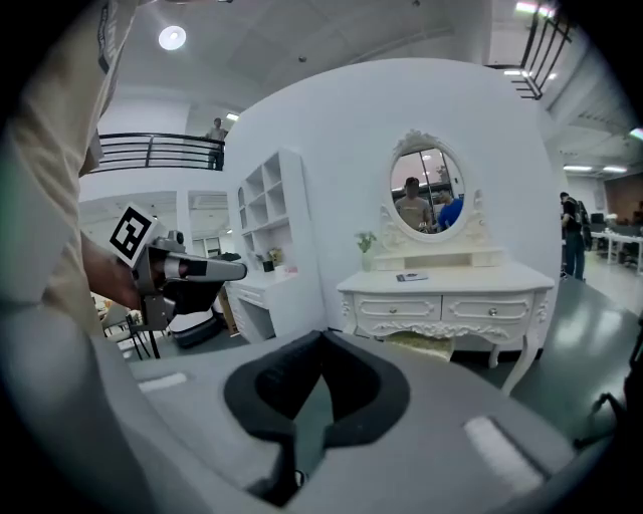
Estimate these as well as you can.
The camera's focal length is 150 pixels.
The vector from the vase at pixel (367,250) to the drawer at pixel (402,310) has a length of forty-seven centimetres.
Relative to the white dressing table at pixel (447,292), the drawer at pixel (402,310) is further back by twelve centimetres.
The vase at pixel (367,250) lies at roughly ninety-nine centimetres from the camera.
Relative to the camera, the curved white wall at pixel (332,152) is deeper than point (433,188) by thirty-eight centimetres.
